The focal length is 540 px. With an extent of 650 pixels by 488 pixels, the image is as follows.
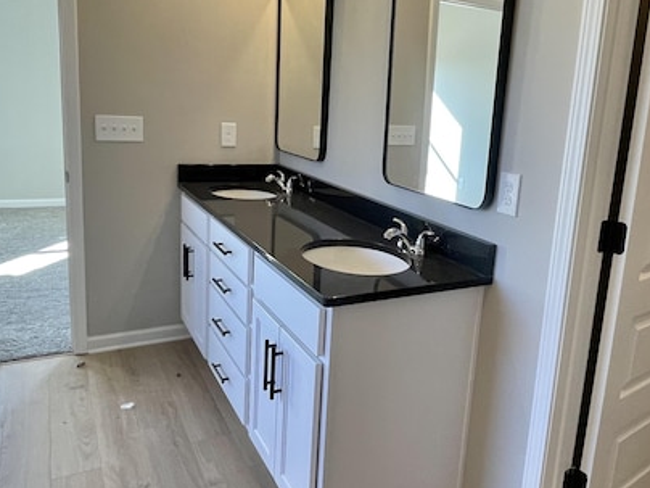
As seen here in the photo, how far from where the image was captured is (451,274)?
156 cm

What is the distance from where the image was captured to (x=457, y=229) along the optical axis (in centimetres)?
167

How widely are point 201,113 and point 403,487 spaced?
206 cm

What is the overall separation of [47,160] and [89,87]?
4104 mm

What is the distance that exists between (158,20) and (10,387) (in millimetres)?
1816

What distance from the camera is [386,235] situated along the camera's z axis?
1.84 m

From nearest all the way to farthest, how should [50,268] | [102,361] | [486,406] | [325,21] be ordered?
[486,406], [325,21], [102,361], [50,268]

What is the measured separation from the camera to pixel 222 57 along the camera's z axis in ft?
9.25

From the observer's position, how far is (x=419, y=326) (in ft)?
4.92

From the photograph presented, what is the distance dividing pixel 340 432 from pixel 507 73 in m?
1.08

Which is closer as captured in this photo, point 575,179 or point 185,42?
point 575,179

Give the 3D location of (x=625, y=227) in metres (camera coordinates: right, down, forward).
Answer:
(0.76, -0.04, 1.28)

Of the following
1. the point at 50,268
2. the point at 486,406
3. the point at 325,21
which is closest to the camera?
the point at 486,406

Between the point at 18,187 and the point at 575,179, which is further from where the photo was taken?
the point at 18,187

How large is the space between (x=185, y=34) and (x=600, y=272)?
2.27 meters

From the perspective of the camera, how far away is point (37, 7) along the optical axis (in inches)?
228

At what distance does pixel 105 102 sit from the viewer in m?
2.65

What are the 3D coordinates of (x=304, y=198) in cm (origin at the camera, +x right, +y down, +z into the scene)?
(-9, -22, 261)

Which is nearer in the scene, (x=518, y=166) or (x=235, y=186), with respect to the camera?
(x=518, y=166)

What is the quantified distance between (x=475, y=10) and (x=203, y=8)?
1651 mm

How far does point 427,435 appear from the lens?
5.31 ft

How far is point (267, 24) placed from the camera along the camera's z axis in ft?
9.40

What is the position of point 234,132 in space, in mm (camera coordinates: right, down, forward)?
(-483, -609, 2948)
